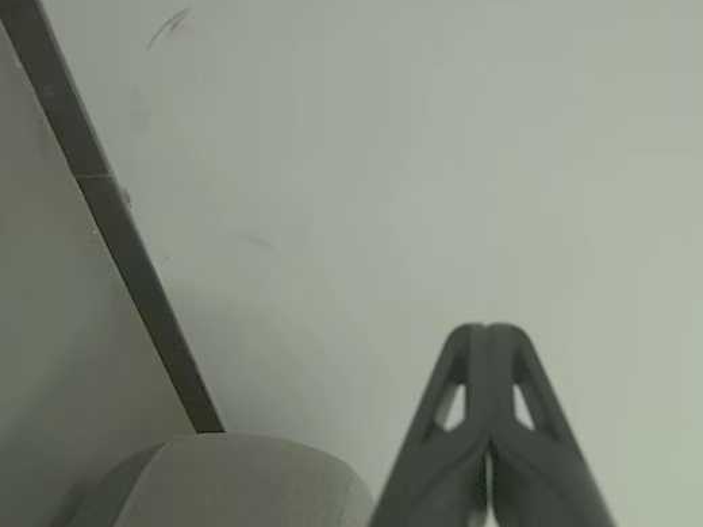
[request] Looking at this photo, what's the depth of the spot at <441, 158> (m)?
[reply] 0.603 metres
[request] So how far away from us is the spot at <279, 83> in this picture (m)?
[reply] 0.616 metres
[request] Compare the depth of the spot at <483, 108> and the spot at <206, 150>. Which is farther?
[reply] the spot at <206, 150>
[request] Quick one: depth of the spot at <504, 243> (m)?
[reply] 0.622 metres
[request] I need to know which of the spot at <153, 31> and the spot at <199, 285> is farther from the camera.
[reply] the spot at <199, 285>
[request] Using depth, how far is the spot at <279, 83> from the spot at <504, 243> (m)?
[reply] 0.250 metres
